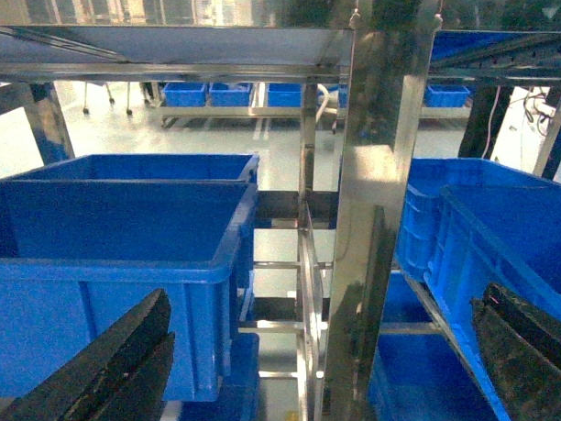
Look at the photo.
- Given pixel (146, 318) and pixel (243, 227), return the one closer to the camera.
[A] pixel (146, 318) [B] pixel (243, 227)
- [A] pixel (146, 318)
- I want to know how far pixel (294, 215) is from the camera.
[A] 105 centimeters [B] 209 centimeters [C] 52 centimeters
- [A] 105 centimeters
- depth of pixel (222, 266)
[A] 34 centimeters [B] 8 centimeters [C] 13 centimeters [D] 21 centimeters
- [A] 34 centimeters
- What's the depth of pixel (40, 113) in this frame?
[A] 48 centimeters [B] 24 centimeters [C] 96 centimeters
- [C] 96 centimeters
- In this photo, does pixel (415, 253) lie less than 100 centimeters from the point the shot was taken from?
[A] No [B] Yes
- [B] Yes
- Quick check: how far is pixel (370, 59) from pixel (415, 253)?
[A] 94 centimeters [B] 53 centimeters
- [B] 53 centimeters
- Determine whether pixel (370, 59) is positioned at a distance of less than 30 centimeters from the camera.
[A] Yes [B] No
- [A] Yes
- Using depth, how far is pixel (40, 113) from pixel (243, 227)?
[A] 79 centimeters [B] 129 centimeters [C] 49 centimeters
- [A] 79 centimeters
